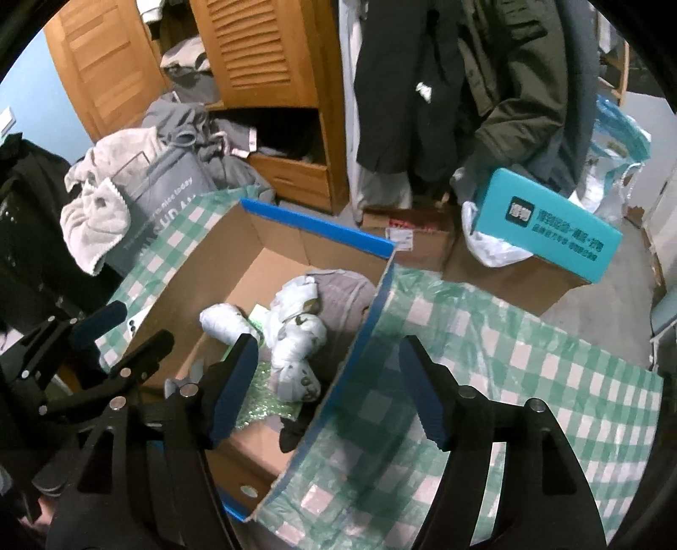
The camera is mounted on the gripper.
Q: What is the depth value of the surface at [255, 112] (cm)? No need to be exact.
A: 88 cm.
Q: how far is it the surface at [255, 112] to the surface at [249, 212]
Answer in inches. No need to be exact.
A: 31 in.
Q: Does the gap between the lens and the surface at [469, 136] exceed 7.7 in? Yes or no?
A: Yes.
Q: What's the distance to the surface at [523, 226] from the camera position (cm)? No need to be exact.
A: 39 cm.
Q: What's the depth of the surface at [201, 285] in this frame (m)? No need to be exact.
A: 0.33 m.
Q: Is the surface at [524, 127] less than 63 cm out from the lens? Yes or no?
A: Yes.
